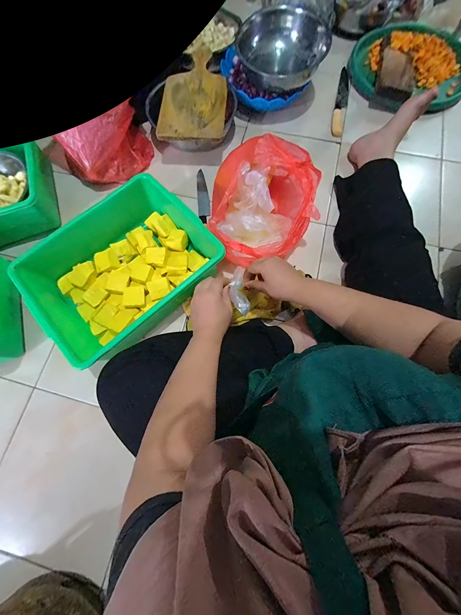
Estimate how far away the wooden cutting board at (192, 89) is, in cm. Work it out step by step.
Opposite edges: (200, 46), (200, 139)
Real size: about 26.3 cm
Apparent size = 139 - 46 = 93 px
Focal length: about 240 px
Distance from the camera = focal length * real size / apparent size = 240 * 26.3 / 93 = 67.9 cm
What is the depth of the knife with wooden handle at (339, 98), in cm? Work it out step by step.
Opposite edges: (345, 66), (333, 137)
Real size: about 22.8 cm
Apparent size = sqrt((345 - 333)^2 + (137 - 66)^2) = 72 px
Distance from the camera = focal length * real size / apparent size = 240 * 22.8 / 72 = 76.0 cm
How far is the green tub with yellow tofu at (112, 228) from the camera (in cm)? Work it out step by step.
Opposite edges: (42, 330), (197, 217)
Real size: about 46.3 cm
Apparent size = sqrt((197 - 42)^2 + (330 - 217)^2) = 192 px
Distance from the camera = focal length * real size / apparent size = 240 * 46.3 / 192 = 57.9 cm
